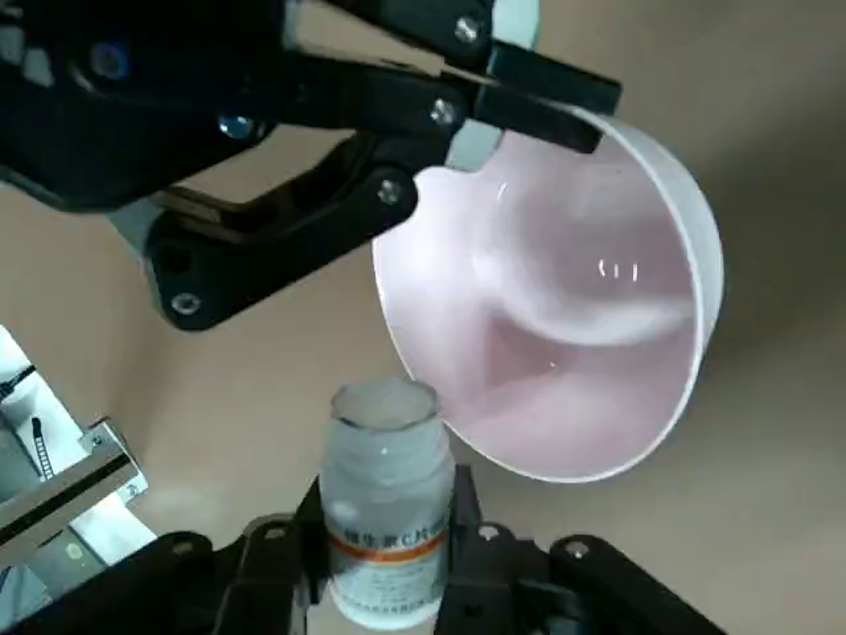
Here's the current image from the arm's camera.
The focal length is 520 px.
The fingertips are 0.254 m off the work surface.
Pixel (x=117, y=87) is 0.311 m above the work surface.
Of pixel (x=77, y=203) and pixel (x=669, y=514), pixel (x=669, y=514) is lower.
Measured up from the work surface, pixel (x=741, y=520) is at 0.000 m.
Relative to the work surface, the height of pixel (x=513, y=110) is 0.268 m.
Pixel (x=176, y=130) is 0.304 m above the work surface.
